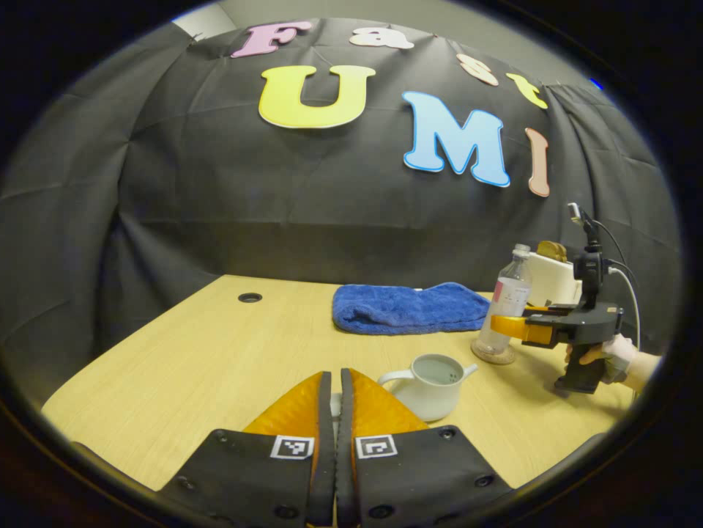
Is the wooden table near [209, 359] nearer to the camera than the spot at [252, 266], or the other way round? Answer: the wooden table near [209, 359]
Please give distance of the spot at [415, 419] from the wooden table near [209, 359]. [meters] Answer: ~0.300m
Need the farther of the spot at [495, 270] and the spot at [415, 419] from the camera. Answer: the spot at [495, 270]
From this vantage point, how far off is the spot at [246, 158] in meters? Answer: ~0.529m
Next: depth of the spot at [270, 189] minus depth of the spot at [299, 422]. [meters] Answer: ~0.493m
Let me know the depth of the spot at [310, 285]. [meters] Answer: ~0.640m
